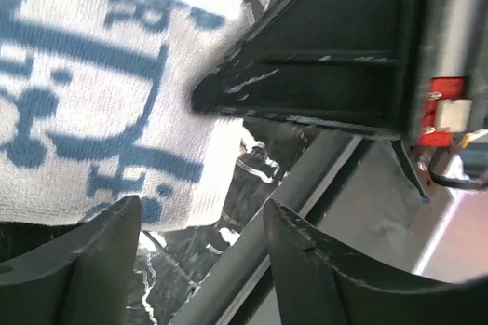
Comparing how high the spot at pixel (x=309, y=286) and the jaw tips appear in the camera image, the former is lower.
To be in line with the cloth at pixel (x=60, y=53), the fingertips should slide 2.3in left.
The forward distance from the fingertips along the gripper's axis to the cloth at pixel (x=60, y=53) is 1.8in.
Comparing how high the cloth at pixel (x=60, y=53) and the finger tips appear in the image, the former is higher.
